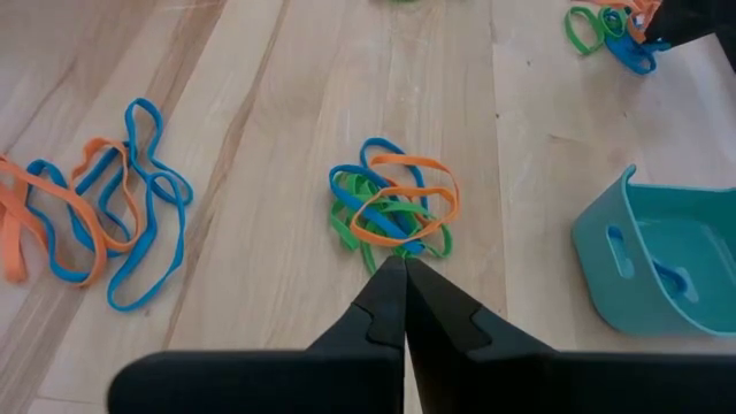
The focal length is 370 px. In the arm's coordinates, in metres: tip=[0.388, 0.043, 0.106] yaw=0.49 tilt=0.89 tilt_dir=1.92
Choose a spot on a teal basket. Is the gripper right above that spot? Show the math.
Teal basket: at (656, 230)
Spot straight below the gripper: (353, 342)
Gap right in the image ≈ 0.232 m
Gap up in the image ≈ 0.089 m
Image right, in the arm's axes = (cos(yaw), sin(yaw)) = (cos(0.49), sin(0.49)) = (0.882, 0.471)
Image up, in the arm's axes = (-sin(yaw), cos(yaw)) = (-0.471, 0.882)
Move = gap right × image right + gap up × image up = 0.232 × (0.882, 0.471) + 0.089 × (-0.471, 0.882) = (0.163, 0.188) m
Goal = tip + move = (0.388, 0.043) + (0.163, 0.188) = (0.551, 0.231) m
Length of the move = √(0.163² + 0.188²) = 0.249 m
Lined up (within 0.02 m)? 0.249 ≥ 0.02, so no
